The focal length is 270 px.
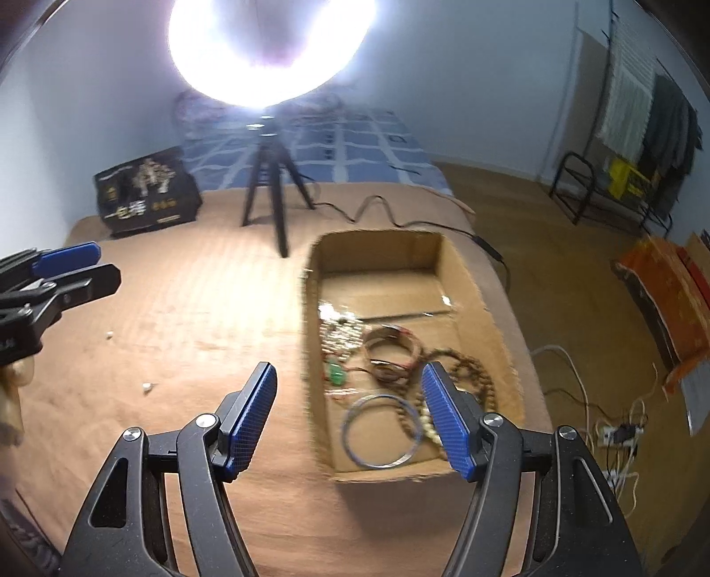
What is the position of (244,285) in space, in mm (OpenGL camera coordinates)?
(-139, 13, -344)

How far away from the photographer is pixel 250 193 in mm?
395

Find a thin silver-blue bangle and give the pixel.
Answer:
(382, 431)

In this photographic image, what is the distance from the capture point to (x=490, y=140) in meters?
1.36

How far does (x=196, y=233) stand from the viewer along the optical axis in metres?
0.42

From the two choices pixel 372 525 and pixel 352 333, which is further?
pixel 352 333

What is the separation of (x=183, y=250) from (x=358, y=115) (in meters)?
1.08

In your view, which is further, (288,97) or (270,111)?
(270,111)

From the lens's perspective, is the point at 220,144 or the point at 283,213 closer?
the point at 283,213

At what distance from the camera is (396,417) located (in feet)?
0.76

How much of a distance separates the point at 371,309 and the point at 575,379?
2.390 ft

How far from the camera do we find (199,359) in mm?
268

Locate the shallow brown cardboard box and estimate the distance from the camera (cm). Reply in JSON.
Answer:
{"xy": [471, 283], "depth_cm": 27.1}

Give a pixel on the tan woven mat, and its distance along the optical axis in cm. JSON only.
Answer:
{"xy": [187, 310], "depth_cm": 31.2}

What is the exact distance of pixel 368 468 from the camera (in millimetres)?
201

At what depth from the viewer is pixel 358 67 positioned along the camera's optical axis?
108.2 cm

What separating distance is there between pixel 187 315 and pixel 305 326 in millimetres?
185

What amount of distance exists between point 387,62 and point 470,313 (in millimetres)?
1484

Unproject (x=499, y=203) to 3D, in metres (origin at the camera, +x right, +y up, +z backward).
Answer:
(0.783, 0.480, -1.214)

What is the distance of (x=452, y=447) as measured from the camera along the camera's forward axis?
74 mm
